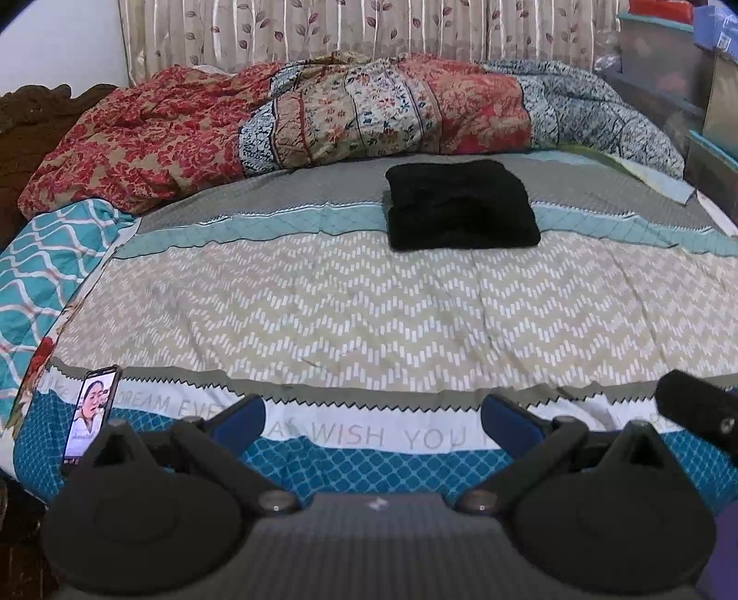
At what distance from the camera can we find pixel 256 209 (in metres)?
0.574

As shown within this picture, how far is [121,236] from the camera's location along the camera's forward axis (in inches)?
23.28

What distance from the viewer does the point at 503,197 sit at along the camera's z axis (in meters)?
0.434

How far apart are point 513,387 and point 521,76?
761mm

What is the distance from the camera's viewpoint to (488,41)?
0.956 metres

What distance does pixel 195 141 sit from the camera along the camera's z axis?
63.5cm

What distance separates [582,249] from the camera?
1.358 ft

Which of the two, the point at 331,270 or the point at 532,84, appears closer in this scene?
the point at 331,270

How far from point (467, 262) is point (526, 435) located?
0.354 meters

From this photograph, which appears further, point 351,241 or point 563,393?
point 351,241

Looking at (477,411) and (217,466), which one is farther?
(477,411)

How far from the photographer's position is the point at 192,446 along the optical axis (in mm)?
74

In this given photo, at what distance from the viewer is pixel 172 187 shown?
636 millimetres

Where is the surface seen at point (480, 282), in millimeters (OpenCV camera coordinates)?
(124, -39, 399)

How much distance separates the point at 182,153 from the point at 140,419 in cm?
61.9

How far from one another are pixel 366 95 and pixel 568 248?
53.1 centimetres

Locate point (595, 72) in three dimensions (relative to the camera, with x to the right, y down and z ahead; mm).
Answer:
(889, -993, 922)
